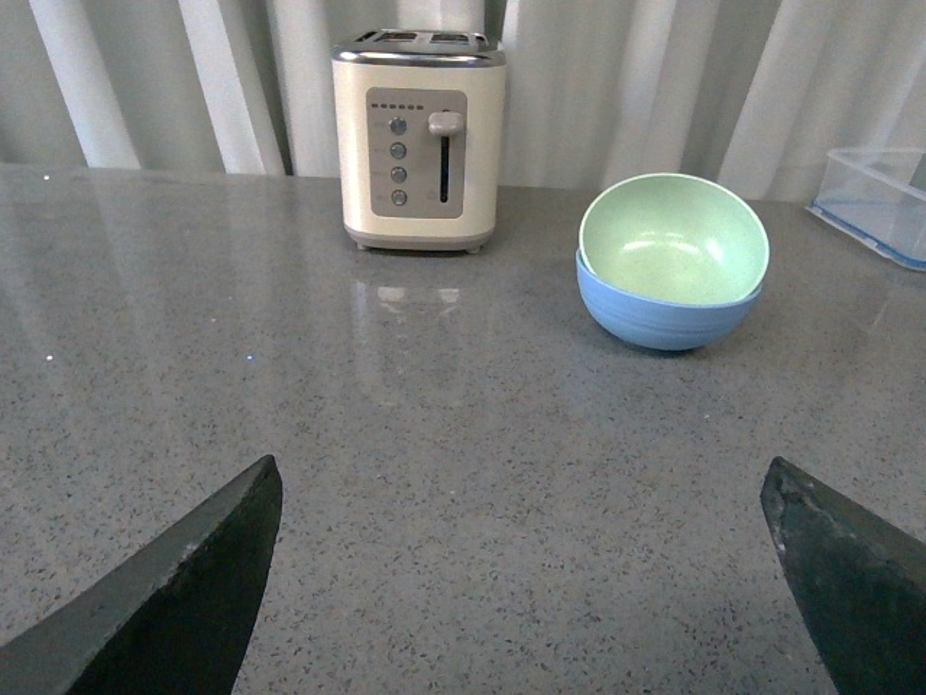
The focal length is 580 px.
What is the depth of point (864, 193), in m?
0.658
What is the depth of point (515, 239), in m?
0.615
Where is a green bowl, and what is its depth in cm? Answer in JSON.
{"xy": [670, 238], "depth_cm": 47.1}
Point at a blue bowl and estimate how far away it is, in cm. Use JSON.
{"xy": [657, 325], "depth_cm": 39.0}
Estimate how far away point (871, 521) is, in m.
0.081
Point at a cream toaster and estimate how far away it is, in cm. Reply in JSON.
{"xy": [420, 94], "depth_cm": 47.4}
